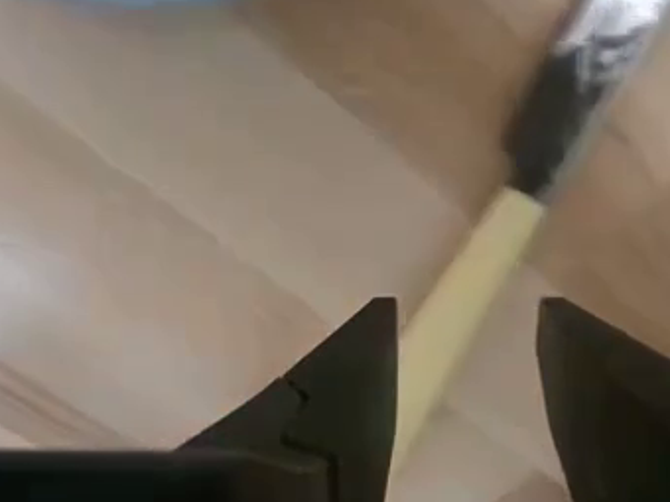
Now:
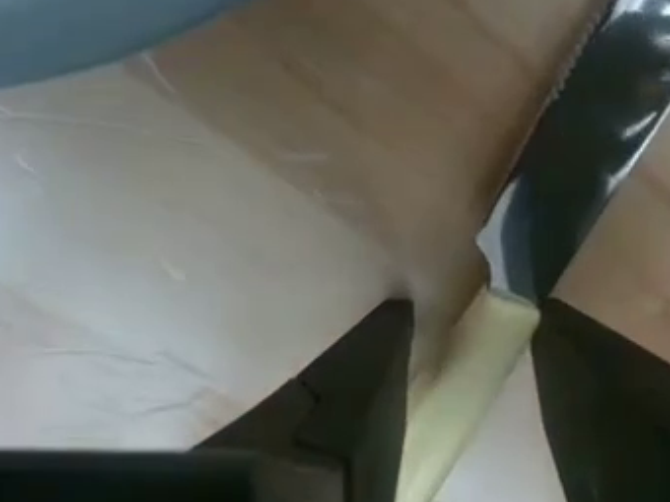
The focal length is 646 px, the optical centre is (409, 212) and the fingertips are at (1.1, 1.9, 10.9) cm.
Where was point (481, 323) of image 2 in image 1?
[494, 217]
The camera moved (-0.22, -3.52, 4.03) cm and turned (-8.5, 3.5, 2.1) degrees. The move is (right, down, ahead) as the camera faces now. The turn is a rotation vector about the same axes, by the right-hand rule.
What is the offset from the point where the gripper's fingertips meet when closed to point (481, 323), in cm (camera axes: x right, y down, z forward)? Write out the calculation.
Match in image 1: (494, 217)
Lens distortion: small
With the camera's turn undone = (494, 217) rotated by (8.5, -3.5, -2.1) degrees = (453, 118)
Shift in y = 118 - 323 = -205 px
Pixels from centre = 118 - 212 = -94 px
Depth = (focal length * move down - pixels from centre * move ahead) / shift = (646 * (-3.52) - (-94) * 4.03) / (-205) = (-2273.92 - (-378.82)) / (-205) = -1895.1 / (-205) = 9.2 cm
Right of the camera = (x - centre x) * depth / focal length = (481 - 409) * 9.2 / 646 = 1.0 cm
Down from the camera = (y - centre y) * depth / focal length = (323 - 212) * 9.2 / 646 = 1.6 cm
Offset = (right, down, depth) - fingertips = (1.0, 1.6, 9.2) - (1.1, 1.9, 10.9) = (-0.1, -0.3, -1.7) cm
Between the fingers? yes
